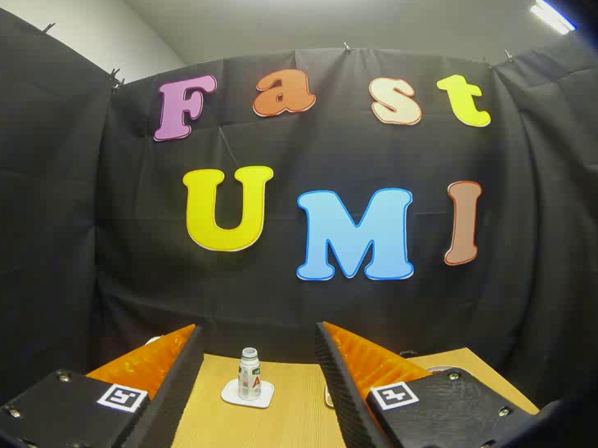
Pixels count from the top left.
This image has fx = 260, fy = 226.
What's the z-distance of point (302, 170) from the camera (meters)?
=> About 0.521 meters.
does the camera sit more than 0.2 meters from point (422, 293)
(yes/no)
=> Yes
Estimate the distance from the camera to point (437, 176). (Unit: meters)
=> Estimated at 0.499 meters.
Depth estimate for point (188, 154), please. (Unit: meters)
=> Somewhere near 0.545 meters.
